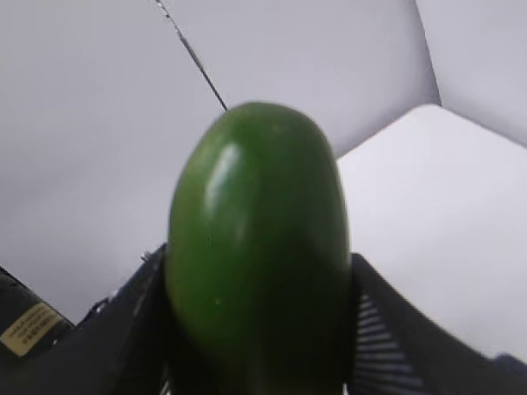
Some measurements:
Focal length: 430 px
need to line up on the cucumber near (258, 259), how much each way
Right 0 mm; up 25 mm.
